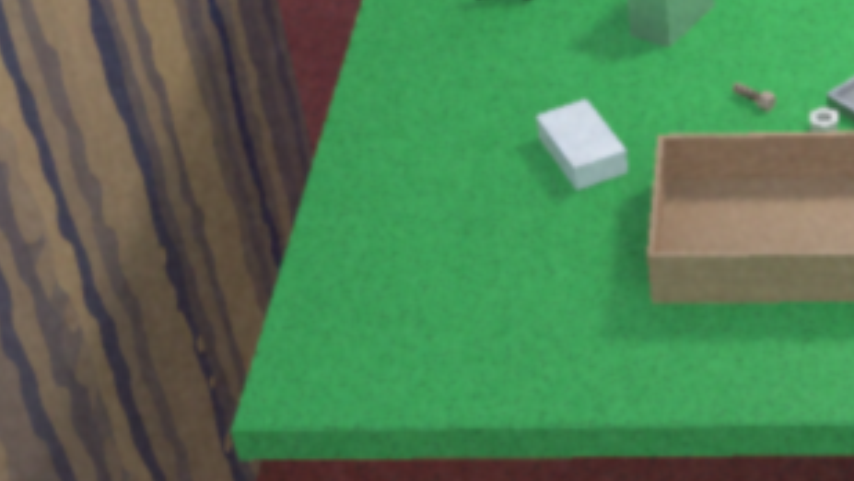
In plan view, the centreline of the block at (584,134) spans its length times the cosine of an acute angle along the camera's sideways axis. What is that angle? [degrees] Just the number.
70
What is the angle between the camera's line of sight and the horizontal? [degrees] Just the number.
40
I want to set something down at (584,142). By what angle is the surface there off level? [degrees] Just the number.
0
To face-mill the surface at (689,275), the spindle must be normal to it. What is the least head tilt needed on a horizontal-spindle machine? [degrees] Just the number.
0
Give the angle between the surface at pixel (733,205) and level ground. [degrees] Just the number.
0
